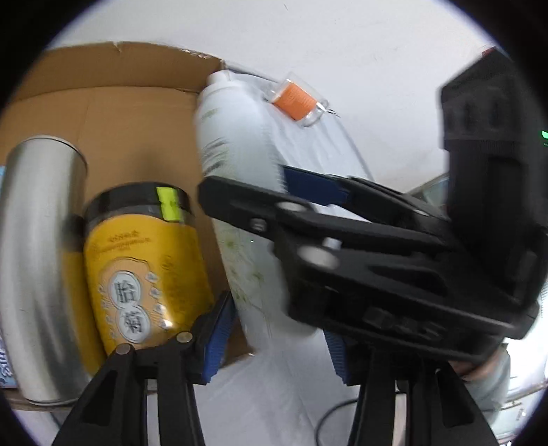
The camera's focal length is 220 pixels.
[request] At what distance from the camera does the spot at (299, 410) appear?
(A) 19.2 centimetres
(B) 13.4 centimetres
[reply] (A)
[request] At what distance from the camera does the spot at (410, 376) appear?
(A) 3.7 centimetres
(B) 5.6 centimetres
(C) 8.6 centimetres
[reply] (B)
[request] At what distance from the camera does the spot at (408, 374) appear?
(A) 5.8 centimetres
(B) 10.2 centimetres
[reply] (A)
[request] At what distance from the camera does the spot at (430, 378) appear?
(A) 2.8 centimetres
(B) 0.9 centimetres
(C) 4.8 centimetres
(D) 1.6 centimetres
[reply] (C)
[request] At what distance from the camera does the spot at (220, 208) appear?
(A) 6.3 centimetres
(B) 3.0 centimetres
(C) 4.3 centimetres
(D) 9.2 centimetres
[reply] (D)
[request] At what distance from the camera does the spot at (454, 184) appear?
(A) 7.2 centimetres
(B) 25.6 centimetres
(C) 3.8 centimetres
(D) 13.6 centimetres
[reply] (A)
